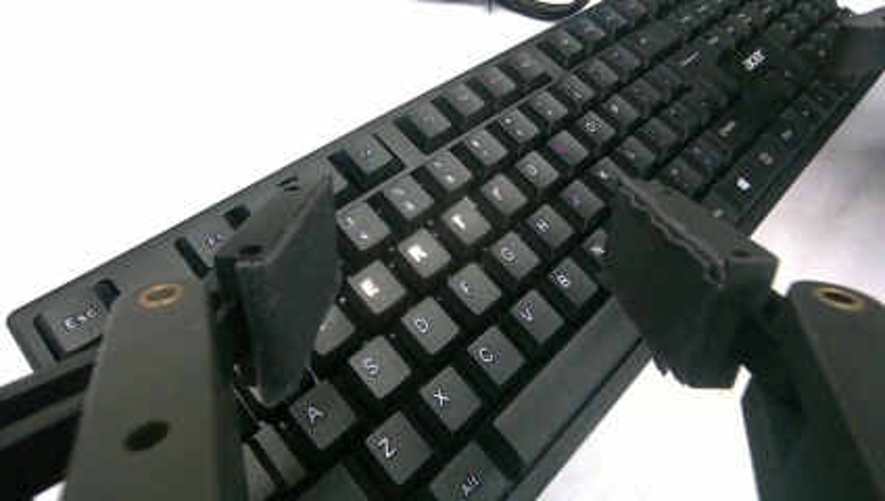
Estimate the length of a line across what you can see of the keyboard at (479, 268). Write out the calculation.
Real size ~ 13.2 cm
Endpoints: (394, 109), (575, 447)
Size in the image = sqrt((575 - 394)**2 + (447 - 109)**2) = 383 px
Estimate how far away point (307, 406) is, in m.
0.117
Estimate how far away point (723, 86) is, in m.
0.215
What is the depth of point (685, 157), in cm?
18.8
